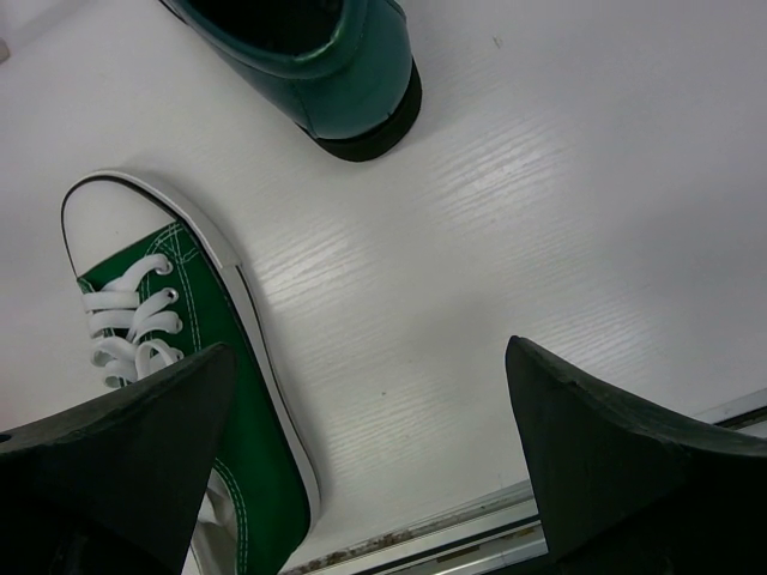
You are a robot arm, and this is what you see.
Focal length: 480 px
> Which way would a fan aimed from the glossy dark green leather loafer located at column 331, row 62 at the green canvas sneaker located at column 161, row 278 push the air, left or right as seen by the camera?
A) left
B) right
A
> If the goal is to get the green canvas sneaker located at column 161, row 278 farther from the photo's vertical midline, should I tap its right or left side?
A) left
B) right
B
